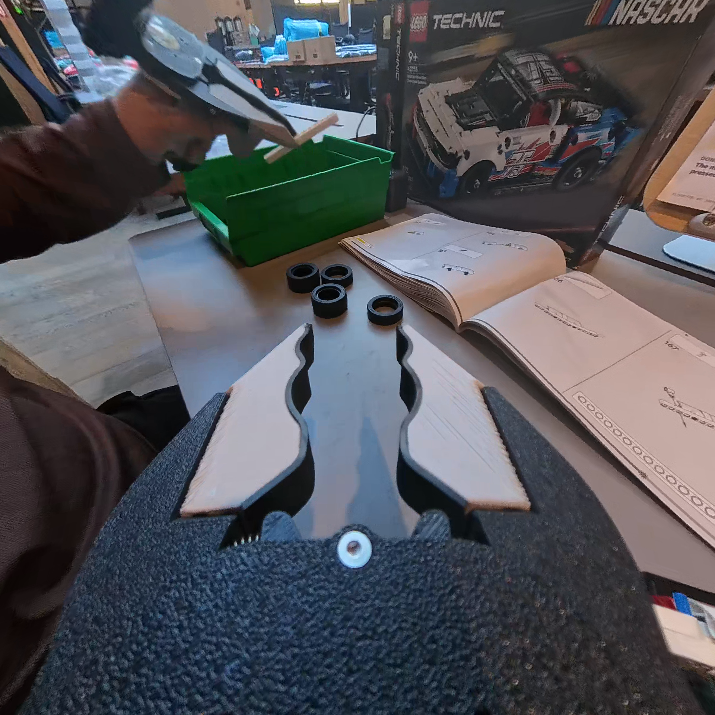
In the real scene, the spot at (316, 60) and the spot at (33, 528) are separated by 3.505 m, point to point.
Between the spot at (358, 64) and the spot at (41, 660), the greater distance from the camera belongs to the spot at (358, 64).
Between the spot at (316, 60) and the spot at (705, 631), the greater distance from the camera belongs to the spot at (316, 60).
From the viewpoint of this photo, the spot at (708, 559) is 0.184 m away.
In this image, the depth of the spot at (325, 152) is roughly 0.605 m.
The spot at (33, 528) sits 0.198 m from the camera.
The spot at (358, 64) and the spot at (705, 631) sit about 3.753 m from each other.
